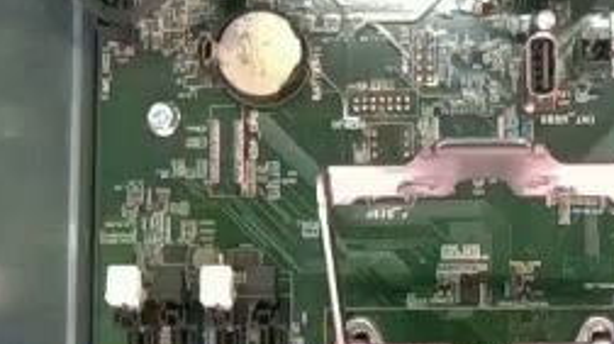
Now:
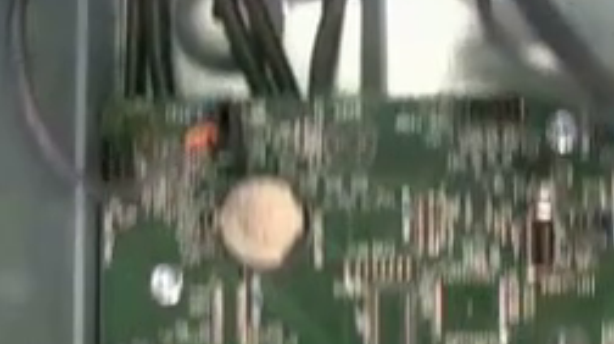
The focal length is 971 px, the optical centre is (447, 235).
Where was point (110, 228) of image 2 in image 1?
[108, 63]
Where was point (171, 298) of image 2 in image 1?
[168, 130]
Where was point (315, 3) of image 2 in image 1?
out of view
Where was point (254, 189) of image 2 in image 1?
[252, 22]
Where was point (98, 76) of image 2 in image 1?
out of view
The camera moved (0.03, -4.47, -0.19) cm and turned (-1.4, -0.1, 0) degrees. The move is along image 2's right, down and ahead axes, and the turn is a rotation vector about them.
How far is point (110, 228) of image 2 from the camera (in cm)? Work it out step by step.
Match in image 1: (108, 63)
Lens distortion: small
Without the rotation = (108, 63) rotated by (1.4, 0.1, 0) degrees = (108, 39)
Shift in y = 39 − 228 = -189 px
Pixels from centre = 39 − 235 = -196 px
Depth = (focal length × move down − pixels from centre × move ahead) ÷ shift = (971 × (-4.47) − (-196) × (-0.19)) ÷ (-189) = (-4340.37 − 37.24) ÷ (-189) = -4377.61 ÷ (-189) = 23.2 cm
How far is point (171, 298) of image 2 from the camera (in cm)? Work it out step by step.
Match in image 1: (168, 130)
Lens distortion: small
Without the rotation = (168, 130) rotated by (1.4, 0.1, 0) degrees = (169, 106)
Shift in y = 106 − 298 = -192 px
Pixels from centre = 106 − 235 = -129 px
Depth = (focal length × move down − pixels from centre × move ahead) ÷ shift = (971 × (-4.47) − (-129) × (-0.19)) ÷ (-192) = (-4340.37 − 24.51) ÷ (-192) = -4364.88 ÷ (-192) = 22.7 cm
